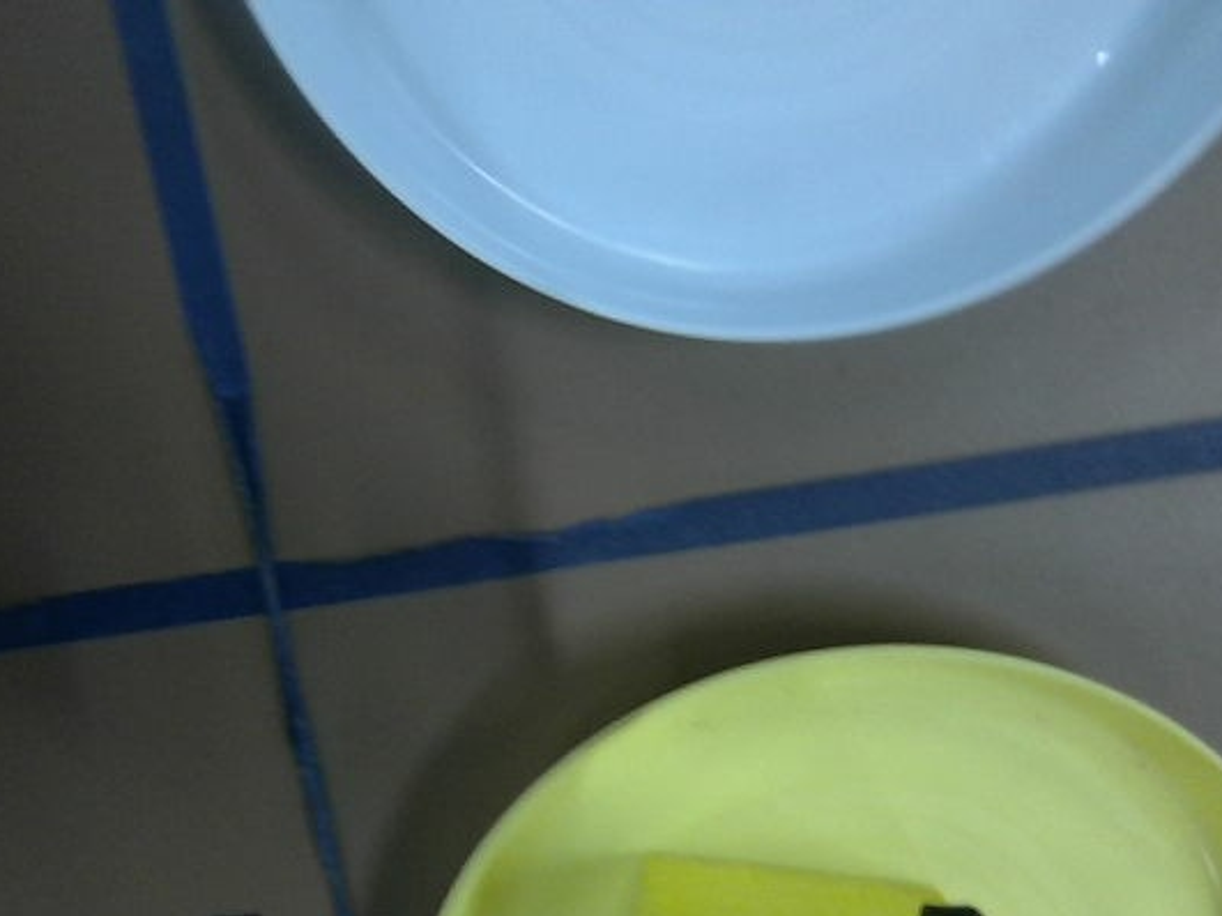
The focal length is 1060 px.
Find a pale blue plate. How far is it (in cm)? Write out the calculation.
Location: (753, 164)
Endpoints: (369, 171), (1181, 171)
Size in pixels = 1181 - 369 = 812 px
Physical size ~ 13.9 cm
Depth = focal length * physical size / size in pixels = 1060 * 13.9 / 812 = 18.1 cm
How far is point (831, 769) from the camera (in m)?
0.221
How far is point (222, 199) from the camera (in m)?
0.199
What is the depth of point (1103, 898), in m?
0.226
